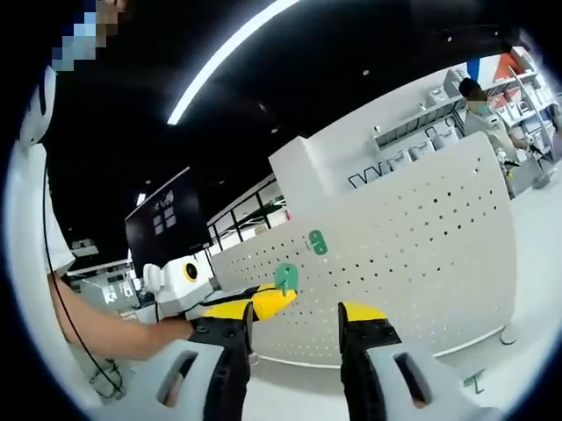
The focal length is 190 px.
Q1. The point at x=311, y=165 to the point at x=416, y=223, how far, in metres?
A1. 2.661

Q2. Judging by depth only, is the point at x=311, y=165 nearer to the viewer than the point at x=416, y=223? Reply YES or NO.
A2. NO

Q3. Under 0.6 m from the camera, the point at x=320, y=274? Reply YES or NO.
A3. YES

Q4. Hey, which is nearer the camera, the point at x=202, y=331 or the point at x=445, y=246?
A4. point at x=202, y=331

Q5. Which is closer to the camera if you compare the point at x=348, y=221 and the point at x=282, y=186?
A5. point at x=348, y=221

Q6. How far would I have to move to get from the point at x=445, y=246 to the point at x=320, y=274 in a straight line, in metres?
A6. 0.223

